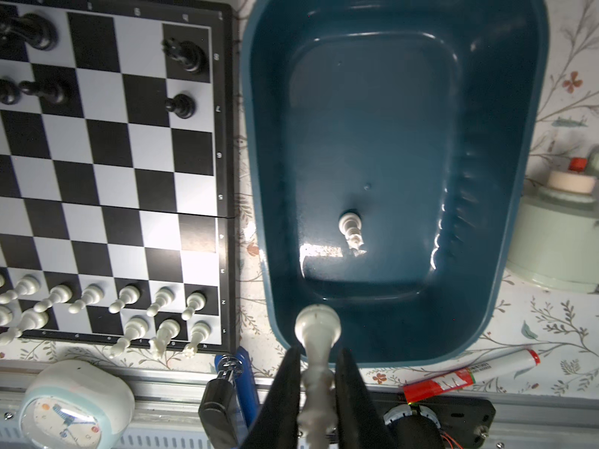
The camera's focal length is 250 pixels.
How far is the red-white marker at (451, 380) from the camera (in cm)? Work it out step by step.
True size ≈ 14.4 cm
Opposite edges: (405, 395), (538, 355)
Size in pixels = √((538 − 405)² + (395 − 355)²) = 139 px
Distance from the camera = focal length × true size ÷ size in pixels = 250 × 14.4 ÷ 139 = 25.9 cm
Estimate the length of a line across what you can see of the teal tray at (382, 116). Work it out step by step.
True size ≈ 16.5 cm
Opposite edges: (252, 184), (522, 184)
Size in pixels = 522 − 252 = 270 px
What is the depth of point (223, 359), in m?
0.269
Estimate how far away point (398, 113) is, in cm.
19.9
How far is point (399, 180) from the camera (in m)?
0.216
